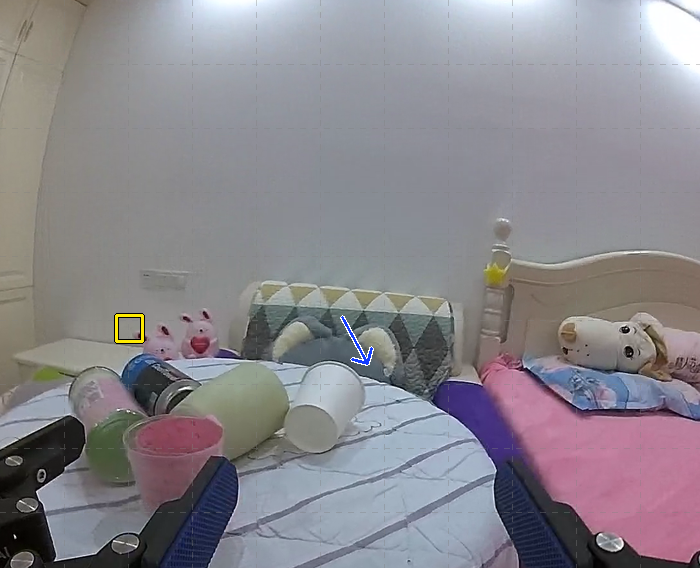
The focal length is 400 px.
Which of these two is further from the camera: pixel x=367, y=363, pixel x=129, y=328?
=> pixel x=129, y=328
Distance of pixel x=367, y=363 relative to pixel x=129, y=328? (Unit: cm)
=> 115
